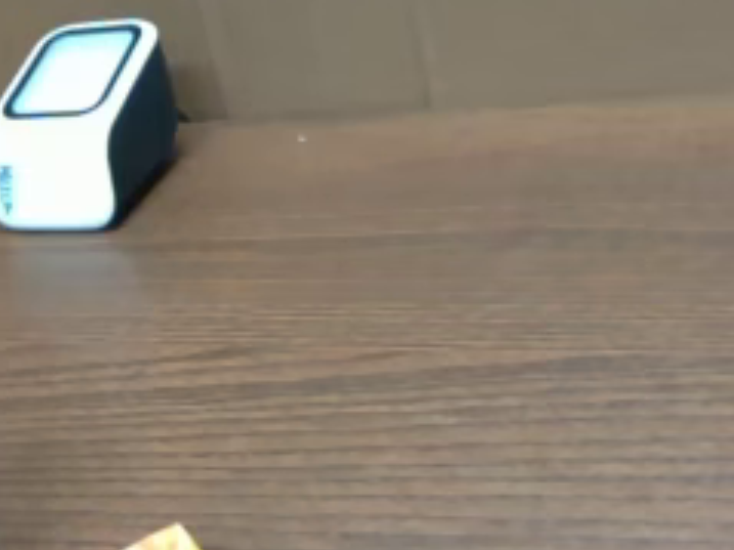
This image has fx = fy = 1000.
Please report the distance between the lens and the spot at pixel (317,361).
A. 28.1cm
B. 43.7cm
B. 43.7cm
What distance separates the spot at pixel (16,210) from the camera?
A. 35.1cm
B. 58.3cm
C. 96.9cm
B. 58.3cm
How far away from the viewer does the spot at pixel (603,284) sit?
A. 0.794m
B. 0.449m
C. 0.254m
B. 0.449m
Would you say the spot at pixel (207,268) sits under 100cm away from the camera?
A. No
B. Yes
B. Yes
